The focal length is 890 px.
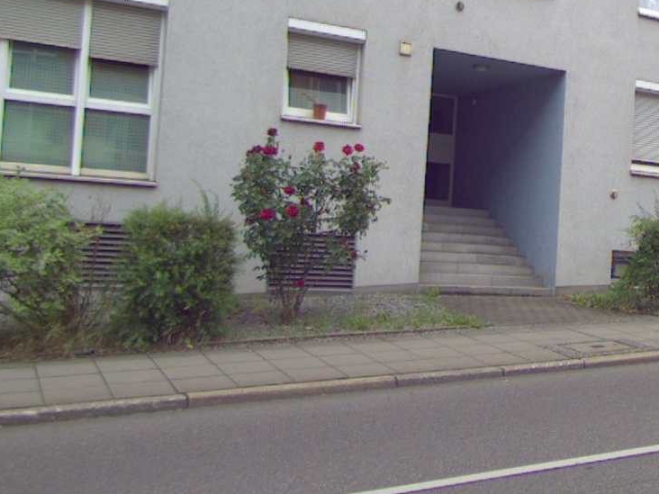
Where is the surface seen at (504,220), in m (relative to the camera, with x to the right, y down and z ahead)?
(3.20, -0.44, 15.99)

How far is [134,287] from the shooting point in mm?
9790

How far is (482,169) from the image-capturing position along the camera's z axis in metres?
16.8

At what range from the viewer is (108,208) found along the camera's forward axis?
1216cm

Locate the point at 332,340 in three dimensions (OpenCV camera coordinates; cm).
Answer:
(7, 96, 974)

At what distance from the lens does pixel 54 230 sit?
31.4 ft

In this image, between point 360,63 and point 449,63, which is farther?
point 449,63

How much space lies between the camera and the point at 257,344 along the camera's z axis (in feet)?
31.9

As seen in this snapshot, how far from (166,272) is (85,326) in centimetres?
95

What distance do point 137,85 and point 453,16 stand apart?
15.7 ft

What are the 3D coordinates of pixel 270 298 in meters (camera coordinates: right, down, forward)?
(-0.69, 0.62, 11.65)

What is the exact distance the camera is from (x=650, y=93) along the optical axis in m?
15.2

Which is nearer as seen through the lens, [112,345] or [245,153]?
[112,345]

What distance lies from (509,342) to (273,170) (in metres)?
3.96

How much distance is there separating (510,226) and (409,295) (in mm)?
3692

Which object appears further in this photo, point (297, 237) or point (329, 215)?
point (297, 237)

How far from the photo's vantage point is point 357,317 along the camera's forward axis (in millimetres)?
10948

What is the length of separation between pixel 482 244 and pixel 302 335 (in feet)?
20.3

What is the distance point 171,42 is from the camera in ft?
40.4

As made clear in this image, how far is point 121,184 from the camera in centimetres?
1224

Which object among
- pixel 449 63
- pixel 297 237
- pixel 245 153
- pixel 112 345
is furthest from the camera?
pixel 449 63

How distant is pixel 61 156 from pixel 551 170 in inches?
292

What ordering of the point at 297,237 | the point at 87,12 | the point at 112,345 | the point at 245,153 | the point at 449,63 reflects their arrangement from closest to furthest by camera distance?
the point at 112,345
the point at 245,153
the point at 87,12
the point at 297,237
the point at 449,63
